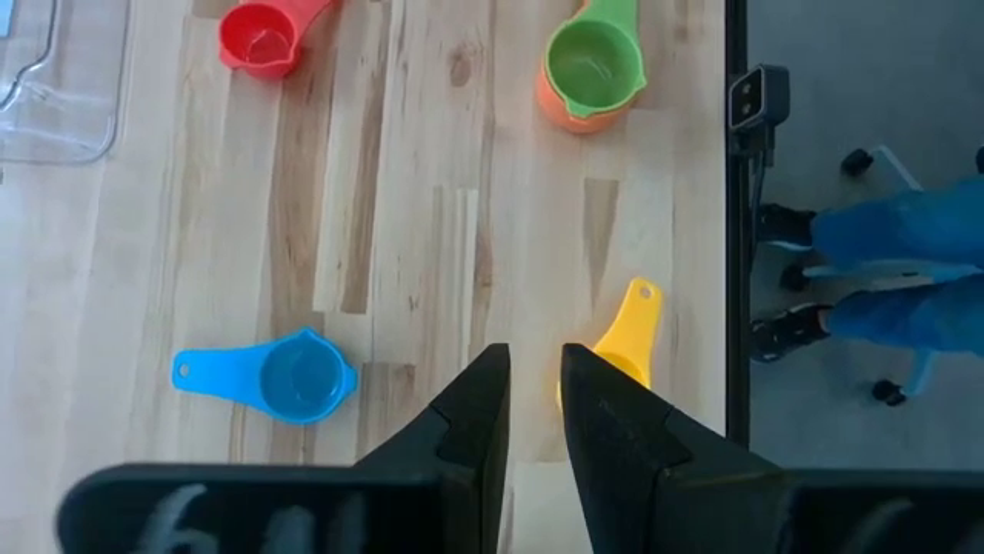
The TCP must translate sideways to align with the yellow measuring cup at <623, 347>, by 9.0 centimetres right.
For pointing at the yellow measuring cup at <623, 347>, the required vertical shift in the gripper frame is down.
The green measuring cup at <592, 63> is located 40.0 centimetres from the end effector's fingertips.
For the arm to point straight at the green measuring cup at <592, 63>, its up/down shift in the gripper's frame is 8.6 centimetres up.
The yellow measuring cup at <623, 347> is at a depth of 39.2 centimetres.
